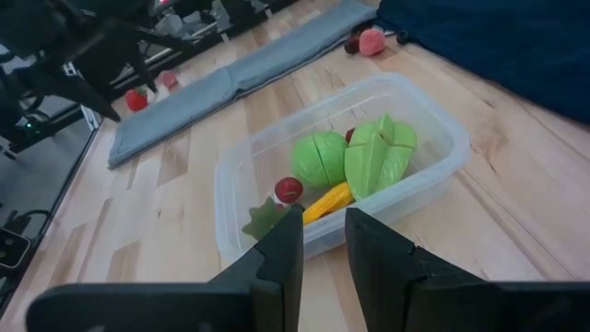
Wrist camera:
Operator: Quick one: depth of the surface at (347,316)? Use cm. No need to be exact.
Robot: 19 centimeters
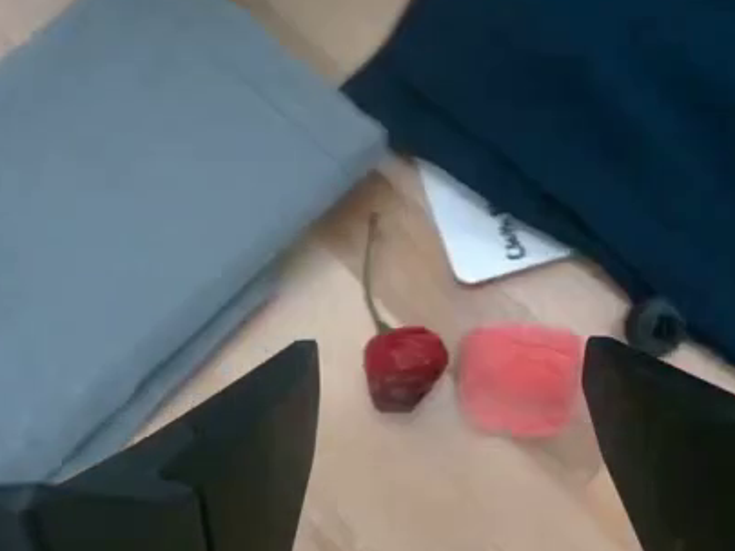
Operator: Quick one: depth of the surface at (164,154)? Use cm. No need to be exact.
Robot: 17 centimeters
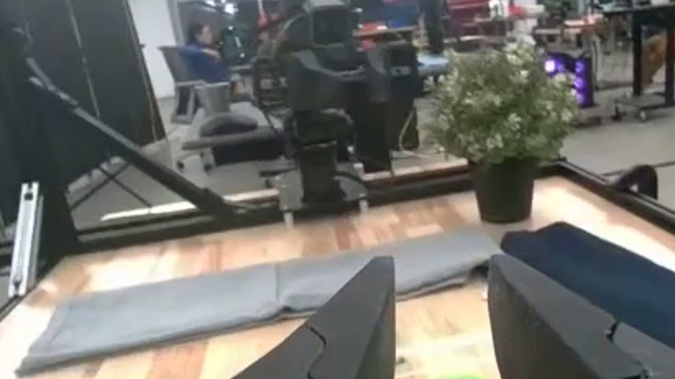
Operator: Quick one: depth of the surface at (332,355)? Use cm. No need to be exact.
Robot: 7 centimeters
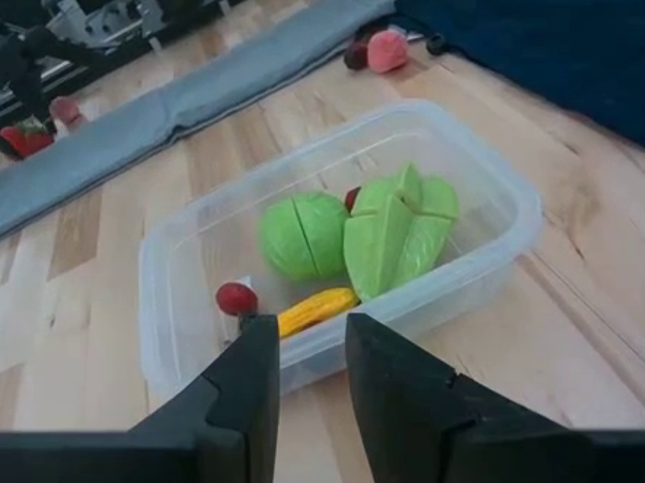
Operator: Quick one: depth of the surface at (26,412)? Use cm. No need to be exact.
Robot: 27 centimeters
